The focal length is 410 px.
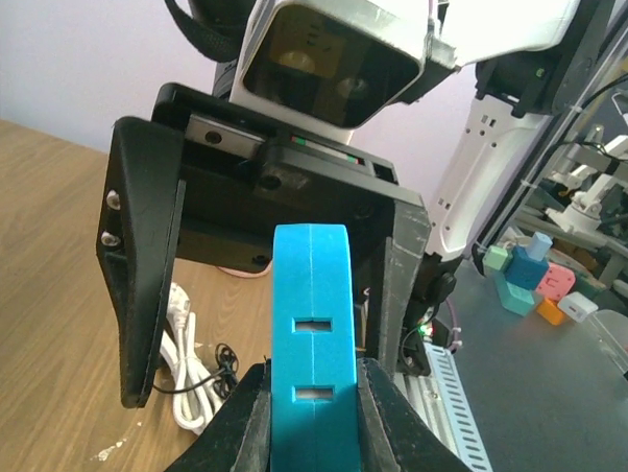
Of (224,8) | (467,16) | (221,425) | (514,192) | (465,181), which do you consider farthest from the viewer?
(514,192)

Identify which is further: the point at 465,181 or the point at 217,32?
the point at 465,181

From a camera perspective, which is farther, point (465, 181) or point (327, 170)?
point (465, 181)

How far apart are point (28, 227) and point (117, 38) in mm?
373

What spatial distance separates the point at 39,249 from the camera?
486mm

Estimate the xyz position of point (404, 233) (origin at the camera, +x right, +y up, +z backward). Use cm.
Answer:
(3.4, 0.1, -15.3)

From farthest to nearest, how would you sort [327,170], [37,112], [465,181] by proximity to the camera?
[37,112], [465,181], [327,170]

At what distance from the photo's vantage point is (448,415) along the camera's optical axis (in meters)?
0.494

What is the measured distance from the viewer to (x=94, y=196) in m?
0.616

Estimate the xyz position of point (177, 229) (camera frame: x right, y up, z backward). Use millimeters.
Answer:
(-39, 2, -119)

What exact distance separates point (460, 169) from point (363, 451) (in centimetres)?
44.8

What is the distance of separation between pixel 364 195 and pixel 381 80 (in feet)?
0.154

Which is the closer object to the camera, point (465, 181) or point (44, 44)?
point (465, 181)

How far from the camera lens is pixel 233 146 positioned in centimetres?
15.2

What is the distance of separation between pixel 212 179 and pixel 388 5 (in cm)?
8.7

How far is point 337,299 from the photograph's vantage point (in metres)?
0.082

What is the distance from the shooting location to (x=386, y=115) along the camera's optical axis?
2.533ft

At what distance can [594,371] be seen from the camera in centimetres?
70.5

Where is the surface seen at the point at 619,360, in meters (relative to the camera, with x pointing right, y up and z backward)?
(0.581, -0.237, -0.768)

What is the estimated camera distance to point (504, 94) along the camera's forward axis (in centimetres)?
42.8

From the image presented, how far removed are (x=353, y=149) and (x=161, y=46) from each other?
666 mm

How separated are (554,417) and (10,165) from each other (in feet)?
2.848

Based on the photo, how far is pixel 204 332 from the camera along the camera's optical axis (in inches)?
18.48
